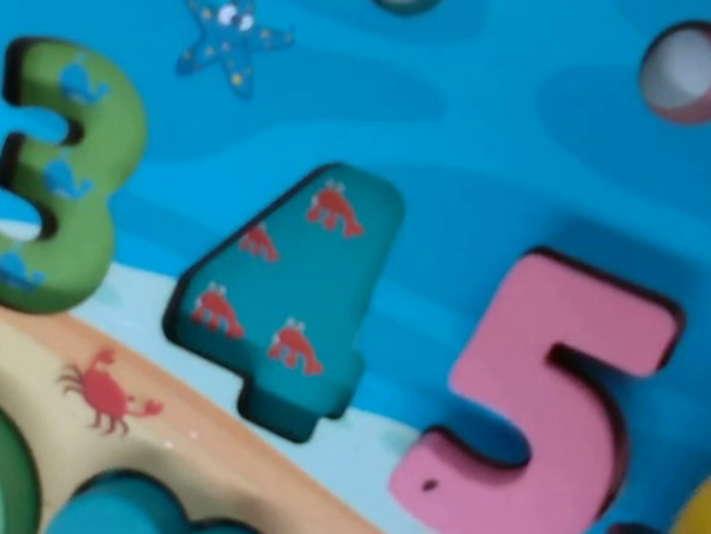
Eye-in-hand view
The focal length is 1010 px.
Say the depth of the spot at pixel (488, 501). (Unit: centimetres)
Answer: 12.9 centimetres from the camera.
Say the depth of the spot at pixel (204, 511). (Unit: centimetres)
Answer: 14.6 centimetres from the camera.
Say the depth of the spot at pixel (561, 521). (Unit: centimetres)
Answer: 12.7 centimetres from the camera.
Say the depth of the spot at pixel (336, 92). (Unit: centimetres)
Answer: 13.9 centimetres from the camera.
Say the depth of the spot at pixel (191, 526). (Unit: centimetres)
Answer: 14.5 centimetres from the camera.
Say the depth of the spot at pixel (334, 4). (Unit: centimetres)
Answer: 13.9 centimetres from the camera.
